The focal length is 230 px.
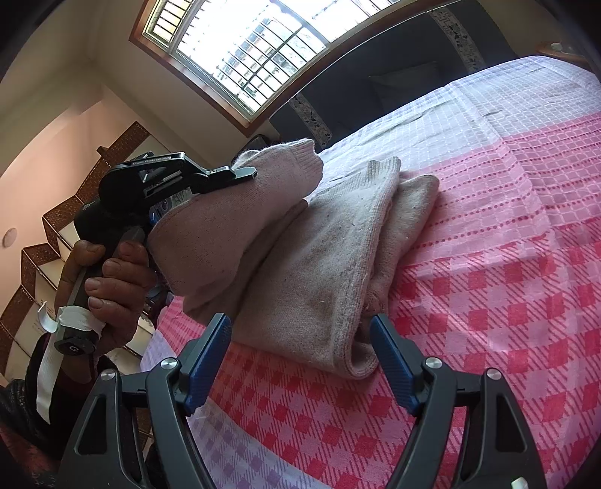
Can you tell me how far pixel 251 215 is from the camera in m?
0.216

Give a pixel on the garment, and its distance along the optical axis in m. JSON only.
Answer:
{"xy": [319, 263], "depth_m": 0.204}

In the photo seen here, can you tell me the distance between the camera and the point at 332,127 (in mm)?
1241

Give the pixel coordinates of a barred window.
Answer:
(263, 44)

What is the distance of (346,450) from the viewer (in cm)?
10.4

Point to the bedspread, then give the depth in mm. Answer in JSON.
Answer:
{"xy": [488, 301], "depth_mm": 104}

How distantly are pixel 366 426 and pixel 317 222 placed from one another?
0.205 meters

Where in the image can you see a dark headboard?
(394, 56)

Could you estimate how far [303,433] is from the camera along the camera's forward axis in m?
0.132

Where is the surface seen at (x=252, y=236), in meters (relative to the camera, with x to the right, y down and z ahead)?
(-0.047, -0.019, 0.229)

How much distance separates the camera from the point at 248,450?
146 mm

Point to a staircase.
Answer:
(61,214)

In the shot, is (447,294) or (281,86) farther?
(281,86)

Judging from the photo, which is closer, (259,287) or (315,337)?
(315,337)

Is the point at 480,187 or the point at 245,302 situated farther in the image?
the point at 245,302

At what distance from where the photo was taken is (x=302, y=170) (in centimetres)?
25.5

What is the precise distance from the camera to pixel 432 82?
0.709 m

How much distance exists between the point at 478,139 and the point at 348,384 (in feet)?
0.927

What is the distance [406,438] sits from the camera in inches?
3.41

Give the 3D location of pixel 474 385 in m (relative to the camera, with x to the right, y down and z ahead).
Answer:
(0.064, 0.048, 0.056)

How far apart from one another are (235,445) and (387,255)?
0.720 ft

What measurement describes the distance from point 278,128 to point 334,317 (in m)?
1.589
